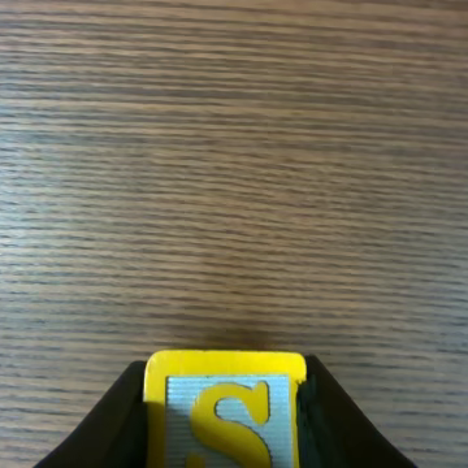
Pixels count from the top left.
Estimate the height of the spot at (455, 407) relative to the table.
0.0 inches.
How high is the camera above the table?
4.3 inches.
